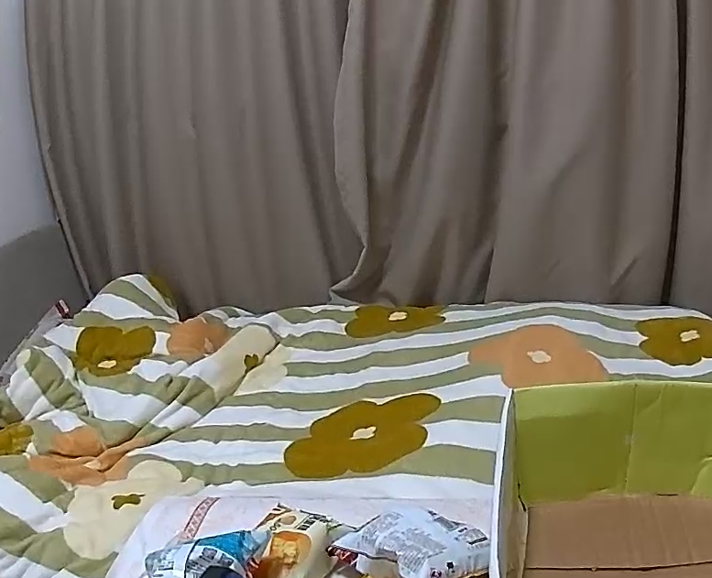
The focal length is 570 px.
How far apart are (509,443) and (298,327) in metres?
1.100

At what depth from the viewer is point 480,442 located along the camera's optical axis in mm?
859

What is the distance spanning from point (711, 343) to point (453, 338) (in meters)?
0.620

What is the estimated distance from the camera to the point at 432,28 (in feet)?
4.434

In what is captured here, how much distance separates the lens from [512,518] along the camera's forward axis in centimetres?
41.6

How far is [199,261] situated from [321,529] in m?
1.443

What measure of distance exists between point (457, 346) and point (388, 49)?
2.633 ft

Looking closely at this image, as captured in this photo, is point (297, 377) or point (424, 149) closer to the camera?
point (297, 377)

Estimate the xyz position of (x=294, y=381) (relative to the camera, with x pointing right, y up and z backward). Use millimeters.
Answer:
(-141, -204, -1263)

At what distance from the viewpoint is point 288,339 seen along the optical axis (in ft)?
4.791

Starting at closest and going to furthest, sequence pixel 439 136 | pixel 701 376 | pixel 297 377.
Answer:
pixel 701 376 < pixel 297 377 < pixel 439 136

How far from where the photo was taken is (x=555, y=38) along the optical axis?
129.2 centimetres

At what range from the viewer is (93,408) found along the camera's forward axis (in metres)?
1.136

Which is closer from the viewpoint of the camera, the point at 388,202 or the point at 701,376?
the point at 701,376

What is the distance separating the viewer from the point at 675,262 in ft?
4.826

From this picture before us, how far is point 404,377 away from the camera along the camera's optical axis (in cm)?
114.5

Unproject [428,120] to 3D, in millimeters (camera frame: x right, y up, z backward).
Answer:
(176, 463, -1479)

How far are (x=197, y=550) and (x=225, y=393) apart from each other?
2.890 ft

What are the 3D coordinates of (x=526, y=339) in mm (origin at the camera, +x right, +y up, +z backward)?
(364, -105, -1164)

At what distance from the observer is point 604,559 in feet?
1.367

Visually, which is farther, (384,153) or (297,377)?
(384,153)

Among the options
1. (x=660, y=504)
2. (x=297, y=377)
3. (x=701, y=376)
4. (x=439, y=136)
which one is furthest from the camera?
(x=439, y=136)

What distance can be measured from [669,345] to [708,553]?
0.860 metres
